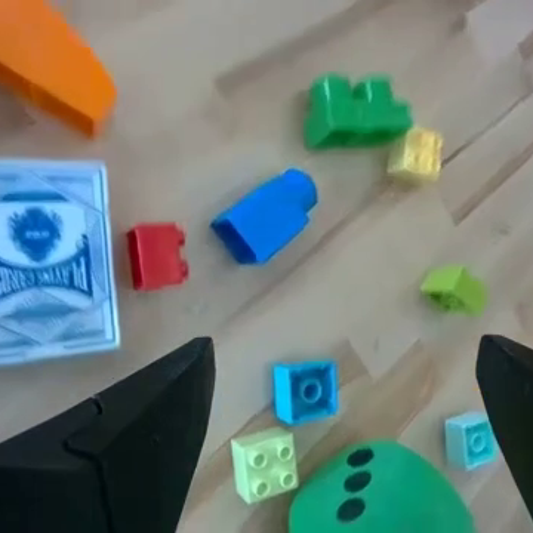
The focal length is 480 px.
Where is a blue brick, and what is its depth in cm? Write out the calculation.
Location: (267, 216)
Endpoints: (226, 249), (315, 185)
Span in pixels = √((315 - 226)² + (249 - 185)²) = 110 px
Physical span ≈ 6.3 cm
Distance = focal length · physical span / span in pixels = 480 · 6.3 / 110 = 27.5 cm
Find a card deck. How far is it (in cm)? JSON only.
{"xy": [30, 258], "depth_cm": 21.8}
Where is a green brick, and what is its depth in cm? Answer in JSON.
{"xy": [351, 110], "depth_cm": 28.8}
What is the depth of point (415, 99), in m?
0.352
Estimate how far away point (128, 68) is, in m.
0.259
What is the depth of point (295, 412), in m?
0.279
